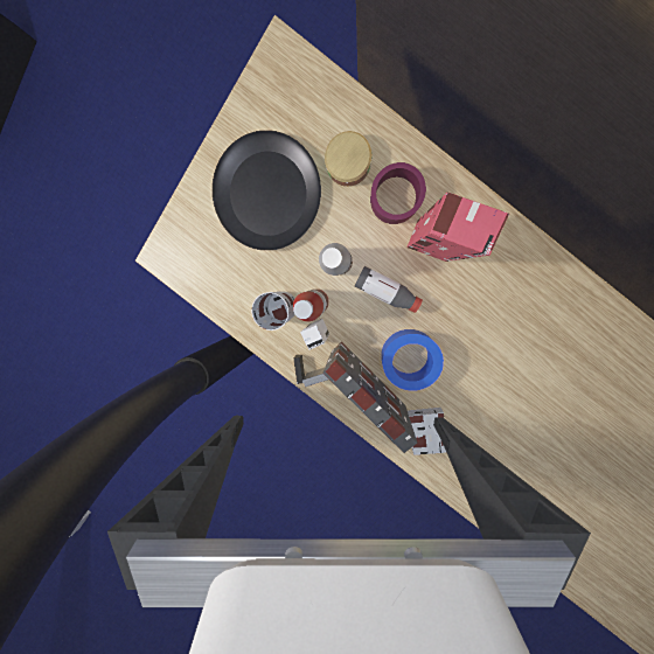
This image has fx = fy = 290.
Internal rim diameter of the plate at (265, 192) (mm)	217 mm
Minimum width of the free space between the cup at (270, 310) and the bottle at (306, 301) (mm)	11 mm
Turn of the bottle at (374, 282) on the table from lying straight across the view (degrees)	26 degrees
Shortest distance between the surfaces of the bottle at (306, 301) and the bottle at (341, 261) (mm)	41 mm
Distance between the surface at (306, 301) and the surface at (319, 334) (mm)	86 mm
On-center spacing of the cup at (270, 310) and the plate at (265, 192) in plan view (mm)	225 mm
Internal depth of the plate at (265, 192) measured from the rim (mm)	14 mm
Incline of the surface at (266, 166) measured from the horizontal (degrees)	0 degrees
